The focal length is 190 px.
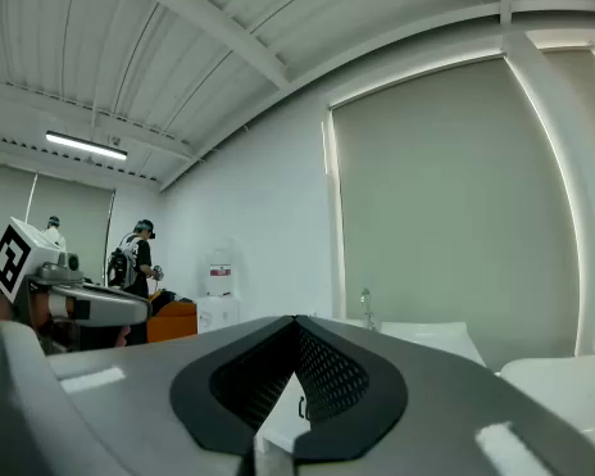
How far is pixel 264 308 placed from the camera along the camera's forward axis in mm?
1538

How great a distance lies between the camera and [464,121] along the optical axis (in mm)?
862

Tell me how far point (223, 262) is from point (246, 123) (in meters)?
1.596

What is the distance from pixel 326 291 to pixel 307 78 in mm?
1678

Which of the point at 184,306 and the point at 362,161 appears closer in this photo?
the point at 362,161

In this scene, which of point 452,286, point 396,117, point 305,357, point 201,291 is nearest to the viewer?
point 305,357

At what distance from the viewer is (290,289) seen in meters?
1.393

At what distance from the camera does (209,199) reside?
2333mm

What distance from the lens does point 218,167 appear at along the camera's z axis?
2303mm

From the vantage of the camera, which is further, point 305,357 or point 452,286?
point 452,286

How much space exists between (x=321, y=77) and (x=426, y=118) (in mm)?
1000

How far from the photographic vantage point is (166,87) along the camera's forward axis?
1.430 m

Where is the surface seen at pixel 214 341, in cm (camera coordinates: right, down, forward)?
(-3.7, 4.7, 7.9)

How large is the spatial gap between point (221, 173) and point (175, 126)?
94.6cm

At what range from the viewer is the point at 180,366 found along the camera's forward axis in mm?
54

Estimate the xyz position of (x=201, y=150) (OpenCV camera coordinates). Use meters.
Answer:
(-1.344, -1.207, 2.398)

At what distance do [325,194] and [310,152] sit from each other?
15.32 inches

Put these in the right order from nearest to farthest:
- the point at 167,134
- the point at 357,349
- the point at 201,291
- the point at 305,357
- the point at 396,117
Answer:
the point at 357,349 → the point at 305,357 → the point at 396,117 → the point at 201,291 → the point at 167,134

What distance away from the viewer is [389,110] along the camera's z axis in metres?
1.176

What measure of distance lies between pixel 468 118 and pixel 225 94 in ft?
7.027

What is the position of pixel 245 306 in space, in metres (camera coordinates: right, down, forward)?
(-0.471, 0.622, 1.696)

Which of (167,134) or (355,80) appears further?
(167,134)

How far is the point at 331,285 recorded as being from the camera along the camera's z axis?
1.202 m
